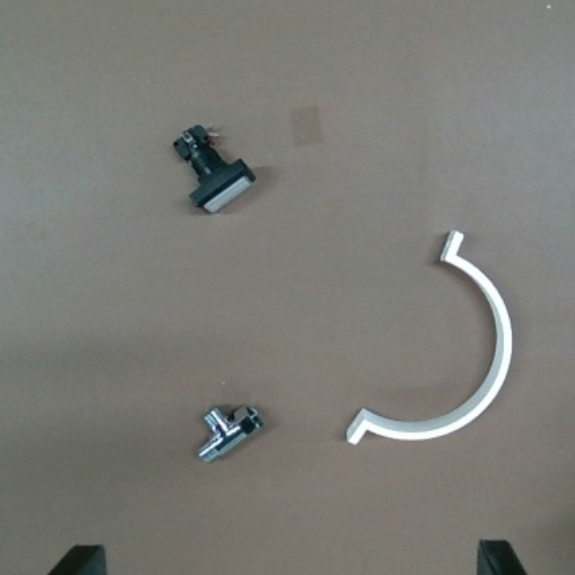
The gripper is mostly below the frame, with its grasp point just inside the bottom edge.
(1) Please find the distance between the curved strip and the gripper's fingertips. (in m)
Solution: 0.364 meters
